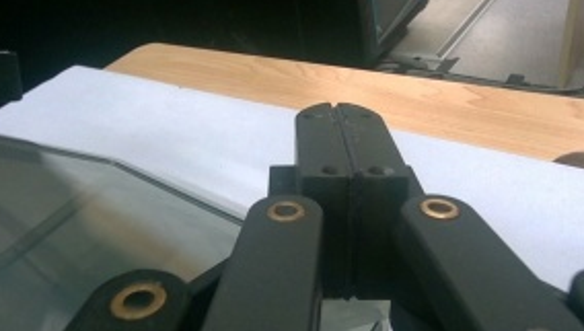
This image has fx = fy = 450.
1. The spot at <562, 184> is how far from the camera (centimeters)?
25 cm
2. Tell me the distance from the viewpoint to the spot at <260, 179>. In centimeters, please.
31 cm
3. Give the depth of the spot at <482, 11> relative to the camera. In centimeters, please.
196 cm
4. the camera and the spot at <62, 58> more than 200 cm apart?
No
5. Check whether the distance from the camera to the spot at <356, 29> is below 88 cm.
No
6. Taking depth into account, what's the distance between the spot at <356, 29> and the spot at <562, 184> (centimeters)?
127 cm
